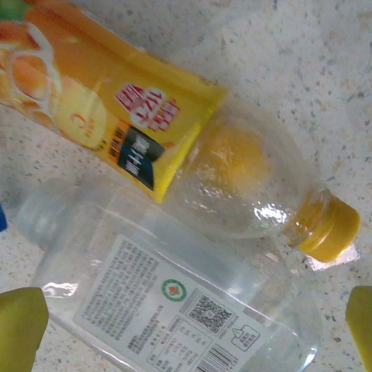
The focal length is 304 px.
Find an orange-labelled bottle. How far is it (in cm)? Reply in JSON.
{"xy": [129, 125], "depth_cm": 12.3}
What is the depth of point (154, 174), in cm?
12.6
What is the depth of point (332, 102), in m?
0.161
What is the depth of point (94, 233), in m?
0.147
